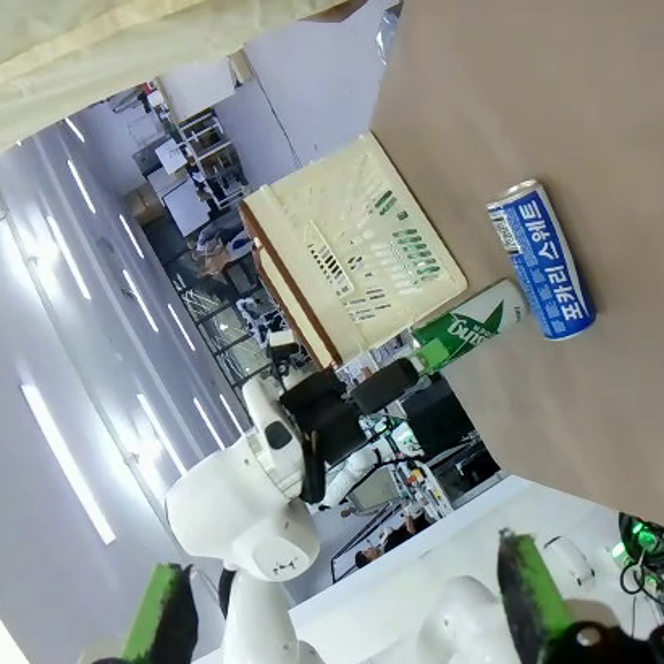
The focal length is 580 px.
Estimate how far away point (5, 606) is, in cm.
202.3
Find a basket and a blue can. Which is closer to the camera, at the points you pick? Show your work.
Basket: at (357, 267), depth ≈ 72.6 cm
Blue can: at (522, 217), depth ≈ 44.5 cm
Compare the depths: 44.5 < 72.6
Closer: blue can
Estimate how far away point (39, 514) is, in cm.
268.5
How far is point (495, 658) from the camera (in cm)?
81.8
